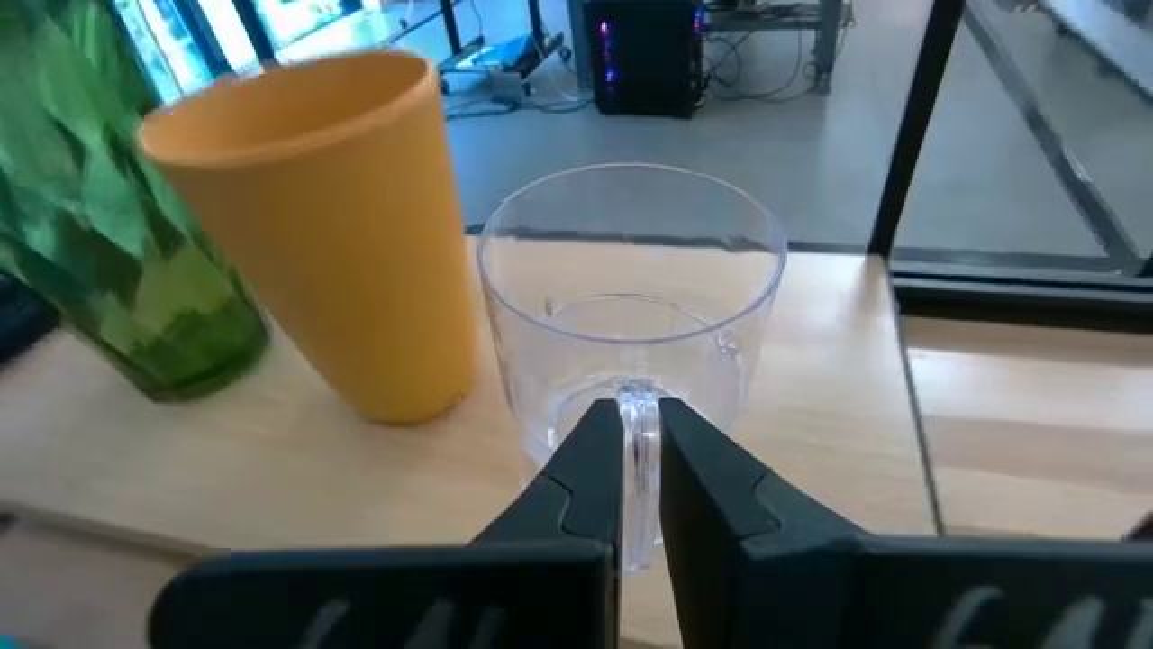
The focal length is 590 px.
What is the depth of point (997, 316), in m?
0.312
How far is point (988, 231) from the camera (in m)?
1.896
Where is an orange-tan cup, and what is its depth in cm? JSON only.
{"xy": [298, 154], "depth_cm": 15.3}
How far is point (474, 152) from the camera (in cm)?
275.4
